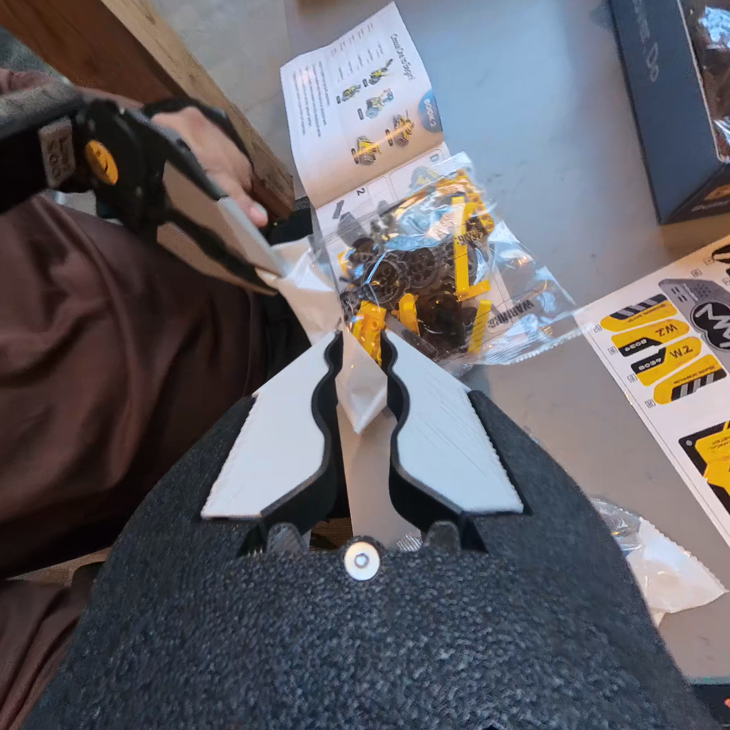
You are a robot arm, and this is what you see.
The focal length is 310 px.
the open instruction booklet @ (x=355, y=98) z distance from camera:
27 centimeters
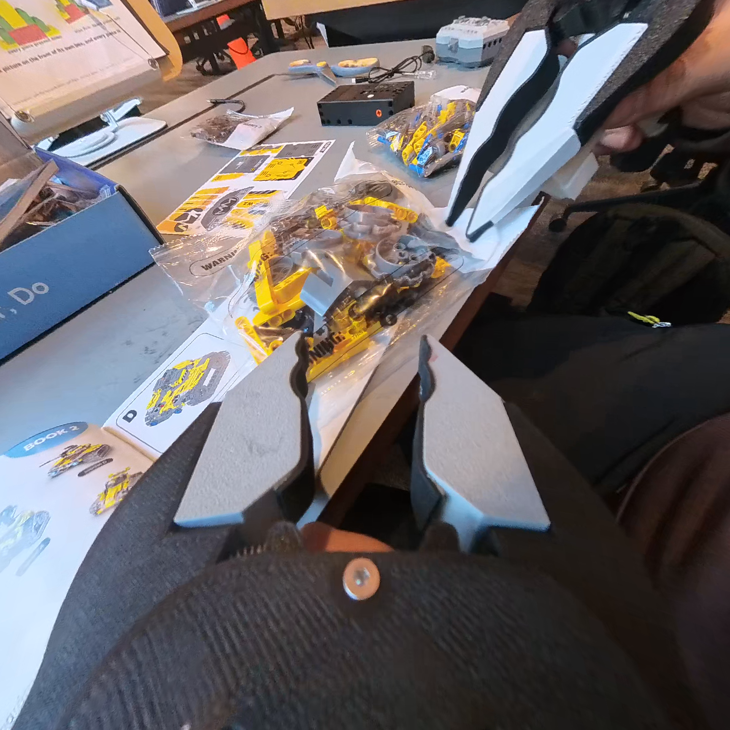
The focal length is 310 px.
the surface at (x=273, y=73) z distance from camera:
61 centimeters
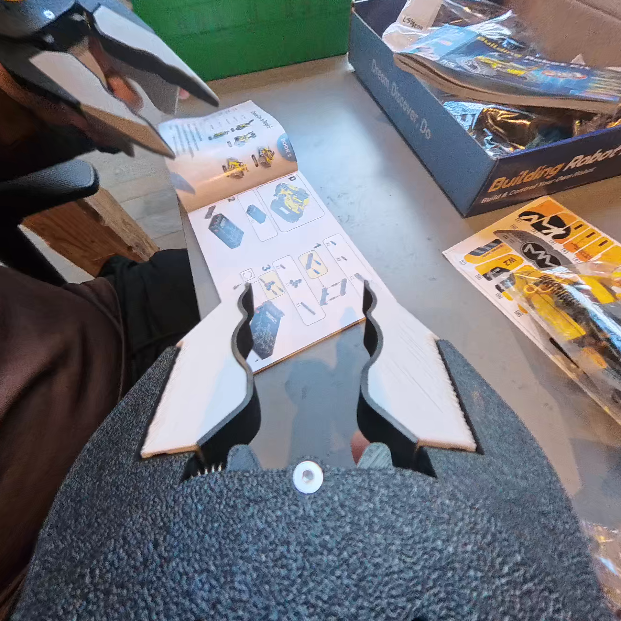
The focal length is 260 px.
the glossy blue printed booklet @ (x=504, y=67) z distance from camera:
25 centimeters
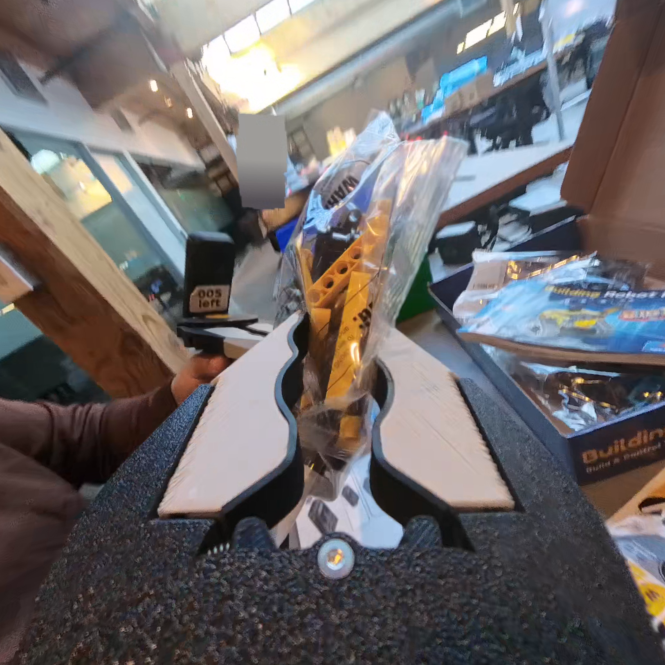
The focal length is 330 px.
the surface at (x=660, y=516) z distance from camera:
20 centimeters
